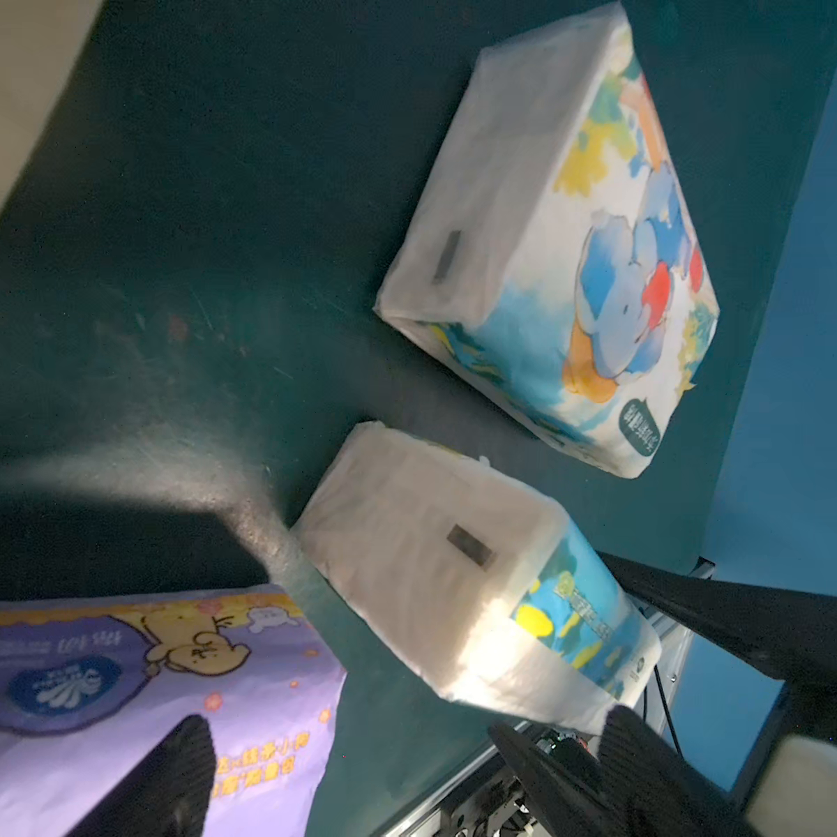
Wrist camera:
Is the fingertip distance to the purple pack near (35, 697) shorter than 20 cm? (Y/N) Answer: Y
